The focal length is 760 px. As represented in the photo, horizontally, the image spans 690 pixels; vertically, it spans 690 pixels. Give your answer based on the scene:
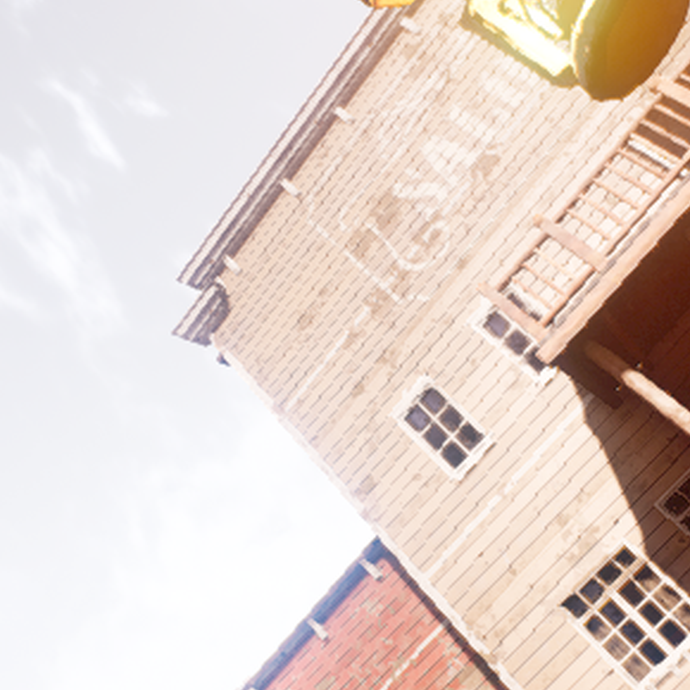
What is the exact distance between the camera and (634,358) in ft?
35.1

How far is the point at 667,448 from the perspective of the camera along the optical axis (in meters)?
10.5

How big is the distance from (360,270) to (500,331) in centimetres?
488

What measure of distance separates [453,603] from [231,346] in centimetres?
652

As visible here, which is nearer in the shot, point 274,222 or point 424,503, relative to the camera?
point 424,503

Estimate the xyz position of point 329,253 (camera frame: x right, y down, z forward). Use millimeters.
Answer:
(-289, -1679, 14299)

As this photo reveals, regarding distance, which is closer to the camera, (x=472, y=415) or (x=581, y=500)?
(x=581, y=500)

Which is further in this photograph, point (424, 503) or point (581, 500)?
point (424, 503)

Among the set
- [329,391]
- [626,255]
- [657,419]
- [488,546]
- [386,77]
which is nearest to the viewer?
[626,255]

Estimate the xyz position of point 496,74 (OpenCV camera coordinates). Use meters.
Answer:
(2.59, -4.61, 13.35)

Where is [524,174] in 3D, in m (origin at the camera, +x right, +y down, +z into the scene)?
(2.93, -2.75, 12.62)

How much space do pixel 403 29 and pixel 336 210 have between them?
11.9 ft

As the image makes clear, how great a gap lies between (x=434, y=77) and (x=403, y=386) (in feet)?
18.6

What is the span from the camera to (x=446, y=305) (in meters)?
12.8

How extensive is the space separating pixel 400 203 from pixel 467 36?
10.4 ft

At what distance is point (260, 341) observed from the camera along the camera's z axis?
14.7m

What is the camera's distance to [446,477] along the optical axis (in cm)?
1206

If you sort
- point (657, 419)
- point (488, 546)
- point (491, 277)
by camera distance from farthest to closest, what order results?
point (491, 277) → point (488, 546) → point (657, 419)

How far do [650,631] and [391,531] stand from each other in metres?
4.09

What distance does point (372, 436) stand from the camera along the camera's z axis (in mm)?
12922

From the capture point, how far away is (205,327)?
603 inches

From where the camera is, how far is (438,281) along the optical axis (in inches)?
510

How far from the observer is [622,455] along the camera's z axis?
1081 cm
